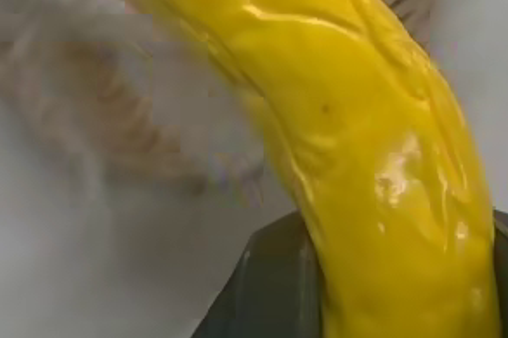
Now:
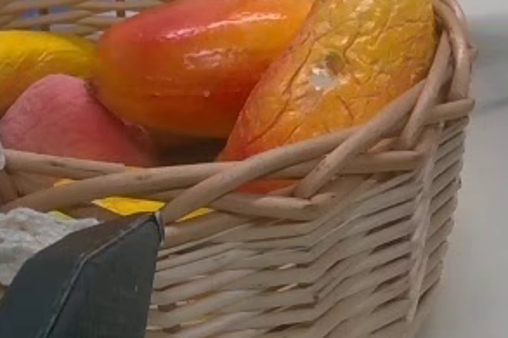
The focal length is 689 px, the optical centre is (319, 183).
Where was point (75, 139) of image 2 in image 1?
out of view
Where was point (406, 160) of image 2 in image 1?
out of view
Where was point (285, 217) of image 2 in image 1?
out of view
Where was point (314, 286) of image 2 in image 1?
hidden
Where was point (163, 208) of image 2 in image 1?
out of view
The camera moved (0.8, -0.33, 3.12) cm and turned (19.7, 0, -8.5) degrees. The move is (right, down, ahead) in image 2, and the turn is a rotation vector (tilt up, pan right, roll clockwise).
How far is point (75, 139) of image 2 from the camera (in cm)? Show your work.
Match in image 1: out of view, so can't triangulate
Depth by eye ~ 23.4 cm
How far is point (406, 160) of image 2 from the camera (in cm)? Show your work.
Match in image 1: out of view, so can't triangulate
Depth by eye ~ 16.7 cm
